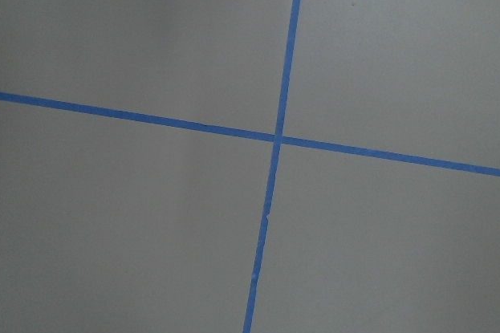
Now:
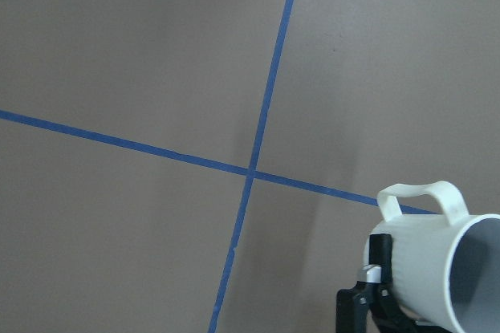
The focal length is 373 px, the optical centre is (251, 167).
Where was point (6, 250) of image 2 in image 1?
[48, 232]
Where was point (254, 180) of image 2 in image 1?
[282, 145]
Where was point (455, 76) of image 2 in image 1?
[485, 19]
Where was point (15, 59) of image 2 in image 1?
[39, 46]
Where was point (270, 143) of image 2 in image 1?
[294, 106]
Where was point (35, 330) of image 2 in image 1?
[82, 307]
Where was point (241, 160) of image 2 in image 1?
[267, 126]
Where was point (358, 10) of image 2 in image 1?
out of view
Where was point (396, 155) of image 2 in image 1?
[427, 108]
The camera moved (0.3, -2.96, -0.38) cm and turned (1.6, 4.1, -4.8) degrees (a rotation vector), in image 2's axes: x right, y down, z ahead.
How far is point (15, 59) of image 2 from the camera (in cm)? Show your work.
Same point in image 1: (39, 46)
Lens distortion: small
Corrected for the turn = (39, 46) rotated by (-1.6, -4.1, 4.8) degrees = (15, 33)
Disparity in y = 33 - 59 = -26 px
Pixels from centre = 33 - 167 = -134 px
Depth = (focal length × move down - pixels from centre × move ahead) / disparity = (373 × (-2.96) - (-134) × (-0.38)) / (-26) = (-1104.08 - 50.92) / (-26) = -1155 / (-26) = 44.4 cm
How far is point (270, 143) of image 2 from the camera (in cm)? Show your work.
Same point in image 1: (294, 106)
Lens distortion: small
Corrected for the turn = (294, 106) rotated by (-1.6, -4.1, 4.8) degrees = (271, 120)
Disparity in y = 120 - 143 = -23 px
Pixels from centre = 120 - 167 = -47 px
Depth = (focal length × move down - pixels from centre × move ahead) / disparity = (373 × (-2.96) - (-47) × (-0.38)) / (-23) = (-1104.08 - 17.86) / (-23) = -1121.94 / (-23) = 48.8 cm
